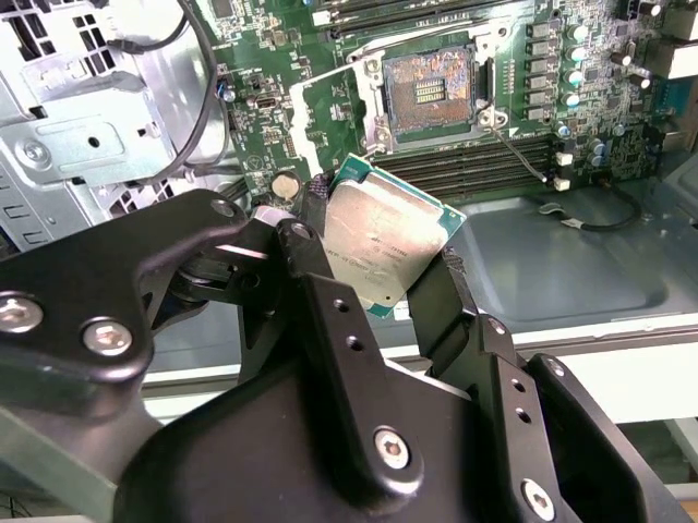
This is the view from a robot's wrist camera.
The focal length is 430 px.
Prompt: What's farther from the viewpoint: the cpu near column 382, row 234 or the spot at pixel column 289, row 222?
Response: It would be the cpu near column 382, row 234.

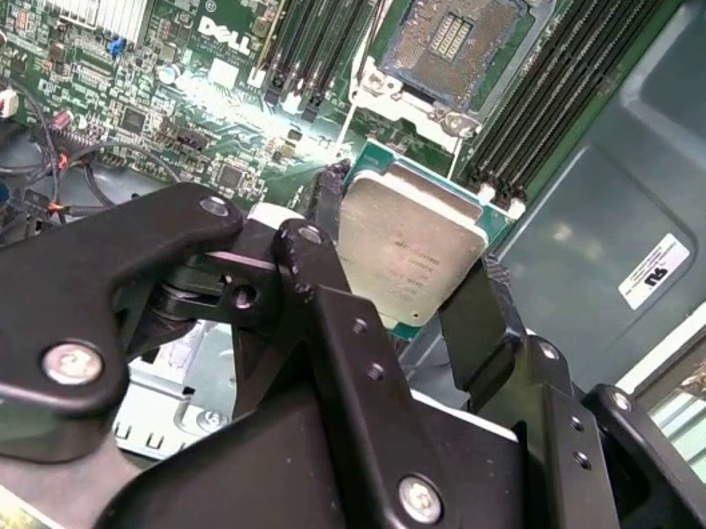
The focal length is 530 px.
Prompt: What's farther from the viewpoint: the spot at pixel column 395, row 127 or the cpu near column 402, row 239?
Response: It would be the spot at pixel column 395, row 127.

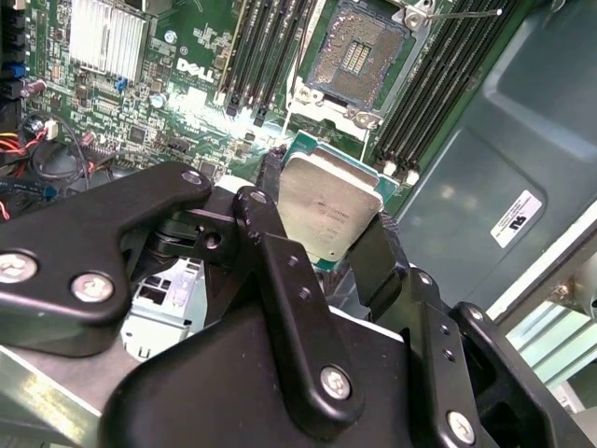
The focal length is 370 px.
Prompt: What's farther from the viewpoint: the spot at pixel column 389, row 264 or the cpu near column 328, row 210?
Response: It would be the cpu near column 328, row 210.

